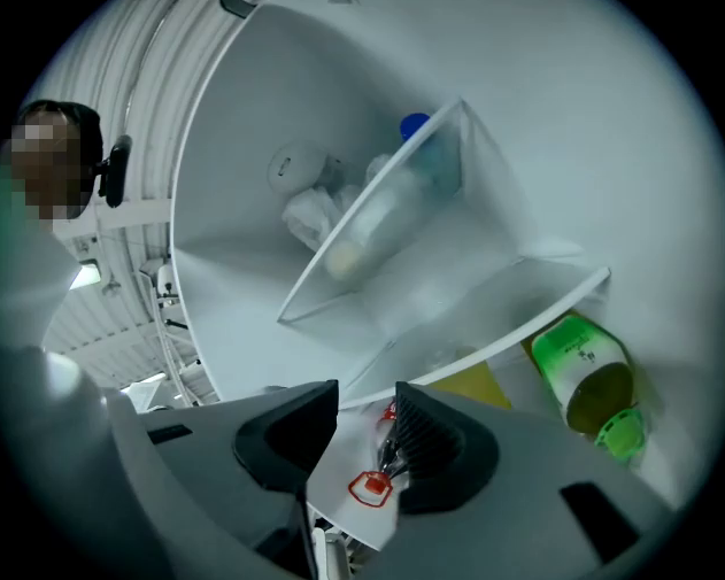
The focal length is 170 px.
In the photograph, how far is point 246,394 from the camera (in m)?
0.209

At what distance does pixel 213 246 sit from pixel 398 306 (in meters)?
0.474

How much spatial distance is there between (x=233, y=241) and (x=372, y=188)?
341 millimetres

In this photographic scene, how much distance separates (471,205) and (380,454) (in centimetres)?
53.1

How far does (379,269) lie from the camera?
1.594ft

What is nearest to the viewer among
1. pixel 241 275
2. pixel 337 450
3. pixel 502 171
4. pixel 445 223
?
pixel 502 171

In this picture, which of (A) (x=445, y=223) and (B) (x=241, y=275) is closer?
(B) (x=241, y=275)

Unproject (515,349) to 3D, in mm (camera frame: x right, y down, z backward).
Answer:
(338, 132, -300)

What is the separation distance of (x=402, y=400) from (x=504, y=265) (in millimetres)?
390

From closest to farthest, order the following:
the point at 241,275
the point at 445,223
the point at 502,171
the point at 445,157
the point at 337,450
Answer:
the point at 502,171 → the point at 445,157 → the point at 337,450 → the point at 241,275 → the point at 445,223

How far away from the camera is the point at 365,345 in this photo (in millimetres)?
432

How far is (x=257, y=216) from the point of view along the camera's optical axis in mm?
325

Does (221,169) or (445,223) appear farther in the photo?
(445,223)

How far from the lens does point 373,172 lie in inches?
9.04

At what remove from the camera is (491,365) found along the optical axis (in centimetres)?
33.3

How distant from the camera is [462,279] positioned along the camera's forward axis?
0.379 m

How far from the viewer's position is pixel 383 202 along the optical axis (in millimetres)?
232

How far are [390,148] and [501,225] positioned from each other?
0.309 m

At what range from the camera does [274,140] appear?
0.716ft

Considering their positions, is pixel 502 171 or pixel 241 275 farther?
pixel 241 275

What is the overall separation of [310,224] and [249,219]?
136mm

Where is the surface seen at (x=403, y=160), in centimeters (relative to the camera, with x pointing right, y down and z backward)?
(4.1, -12.8, -14.7)

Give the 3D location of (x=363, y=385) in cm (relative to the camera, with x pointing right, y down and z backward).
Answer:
(0.2, 20.1, -33.8)
